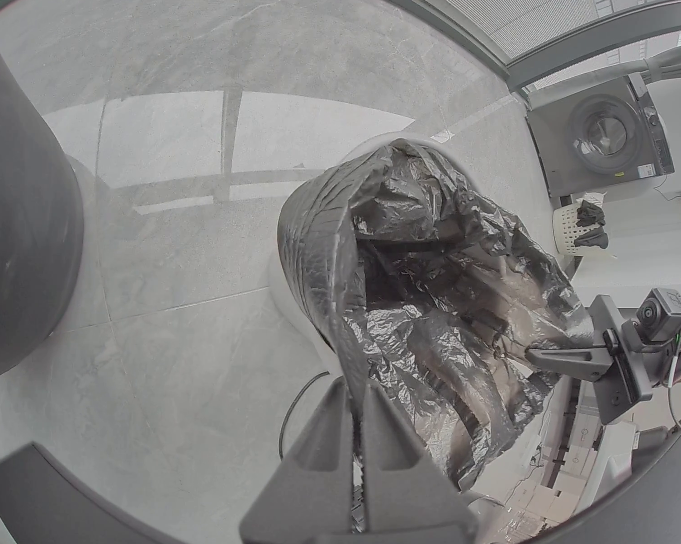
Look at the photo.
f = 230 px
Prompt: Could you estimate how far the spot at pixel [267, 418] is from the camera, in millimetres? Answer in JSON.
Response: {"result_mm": 332}

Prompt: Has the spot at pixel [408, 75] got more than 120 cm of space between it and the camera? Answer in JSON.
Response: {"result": false}

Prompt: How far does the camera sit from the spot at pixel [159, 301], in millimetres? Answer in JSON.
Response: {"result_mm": 273}

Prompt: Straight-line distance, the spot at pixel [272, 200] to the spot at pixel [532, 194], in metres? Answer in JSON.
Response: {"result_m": 1.259}

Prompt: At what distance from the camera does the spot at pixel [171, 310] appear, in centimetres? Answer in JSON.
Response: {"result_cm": 28.1}

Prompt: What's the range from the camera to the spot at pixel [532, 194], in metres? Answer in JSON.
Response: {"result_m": 0.933}

